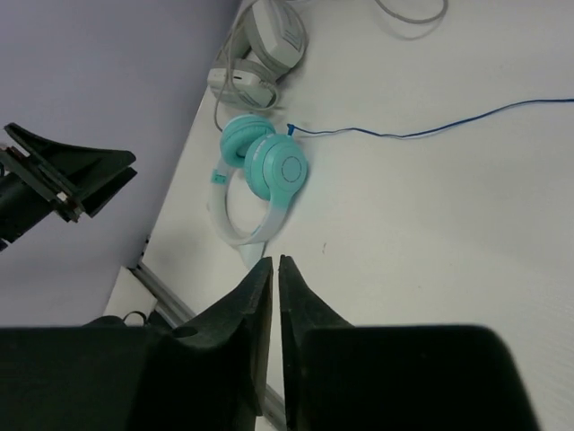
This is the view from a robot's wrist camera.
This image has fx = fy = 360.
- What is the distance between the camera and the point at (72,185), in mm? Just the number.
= 370
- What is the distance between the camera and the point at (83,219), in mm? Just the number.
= 710
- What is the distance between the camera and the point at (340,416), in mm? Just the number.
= 29
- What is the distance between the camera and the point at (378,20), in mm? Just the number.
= 466
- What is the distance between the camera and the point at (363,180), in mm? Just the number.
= 421
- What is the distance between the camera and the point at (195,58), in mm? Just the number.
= 763
